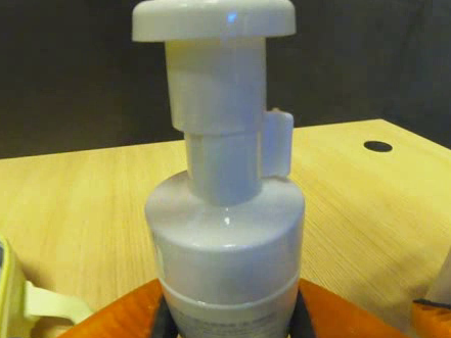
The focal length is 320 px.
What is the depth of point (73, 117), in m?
0.477
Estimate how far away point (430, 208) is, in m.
0.355
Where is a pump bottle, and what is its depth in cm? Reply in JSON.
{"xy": [224, 250], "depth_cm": 8.1}
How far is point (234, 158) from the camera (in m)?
0.085
